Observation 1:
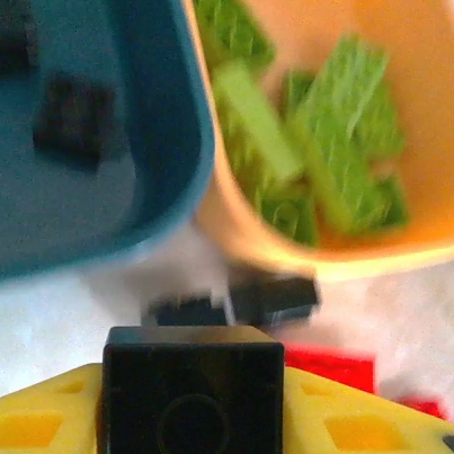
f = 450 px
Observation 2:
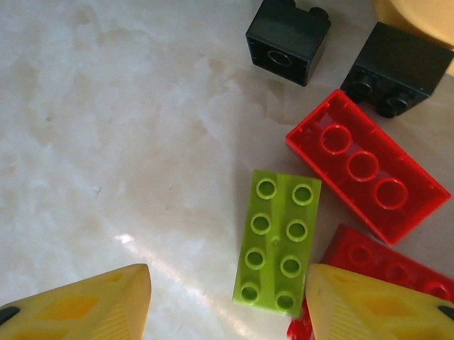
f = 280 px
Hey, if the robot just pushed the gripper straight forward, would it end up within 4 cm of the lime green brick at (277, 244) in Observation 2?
yes
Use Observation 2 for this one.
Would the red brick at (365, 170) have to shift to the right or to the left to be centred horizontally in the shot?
left
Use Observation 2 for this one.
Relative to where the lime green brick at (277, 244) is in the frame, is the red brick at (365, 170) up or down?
up
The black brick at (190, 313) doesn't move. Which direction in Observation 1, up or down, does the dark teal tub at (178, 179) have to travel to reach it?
down
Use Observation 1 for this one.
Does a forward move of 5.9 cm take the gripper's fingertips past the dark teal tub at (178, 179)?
no
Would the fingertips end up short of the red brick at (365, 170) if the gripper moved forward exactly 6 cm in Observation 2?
no
